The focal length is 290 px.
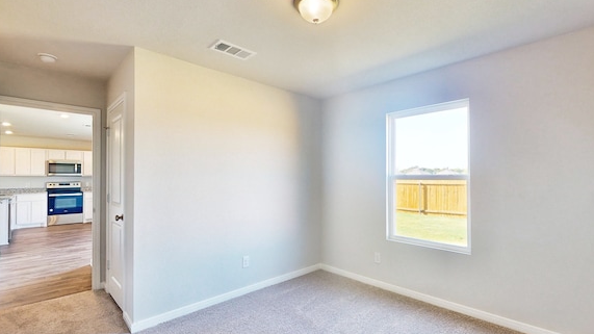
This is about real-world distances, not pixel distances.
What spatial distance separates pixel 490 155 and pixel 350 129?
1.70 m

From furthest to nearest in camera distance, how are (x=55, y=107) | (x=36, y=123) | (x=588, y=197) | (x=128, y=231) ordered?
(x=36, y=123)
(x=55, y=107)
(x=128, y=231)
(x=588, y=197)

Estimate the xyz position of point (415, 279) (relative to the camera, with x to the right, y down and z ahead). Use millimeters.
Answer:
(1322, 1250, 3145)

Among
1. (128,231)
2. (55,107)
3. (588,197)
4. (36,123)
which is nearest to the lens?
(588,197)

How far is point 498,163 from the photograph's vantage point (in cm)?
258

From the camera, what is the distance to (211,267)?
10.1 feet

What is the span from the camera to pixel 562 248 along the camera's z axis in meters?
2.24

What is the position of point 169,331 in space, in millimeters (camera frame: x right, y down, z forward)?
(-1110, 1431, 2528)

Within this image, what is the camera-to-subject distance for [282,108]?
383cm

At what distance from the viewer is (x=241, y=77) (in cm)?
337

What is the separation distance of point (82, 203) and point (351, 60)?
354 inches

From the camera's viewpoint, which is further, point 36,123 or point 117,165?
point 36,123

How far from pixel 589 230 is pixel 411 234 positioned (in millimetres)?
1496

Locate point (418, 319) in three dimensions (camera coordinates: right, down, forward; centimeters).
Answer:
(114, 144, 265)

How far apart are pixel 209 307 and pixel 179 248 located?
716 millimetres

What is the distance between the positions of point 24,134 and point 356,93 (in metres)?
8.91

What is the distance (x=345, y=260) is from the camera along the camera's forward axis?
12.8 feet

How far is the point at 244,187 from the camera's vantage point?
3.40m

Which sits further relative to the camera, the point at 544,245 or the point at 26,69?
the point at 26,69

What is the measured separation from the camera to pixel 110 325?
2644 millimetres

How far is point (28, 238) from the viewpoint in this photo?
6.38 metres

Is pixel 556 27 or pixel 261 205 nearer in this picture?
pixel 556 27

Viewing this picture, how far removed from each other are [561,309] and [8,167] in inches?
429
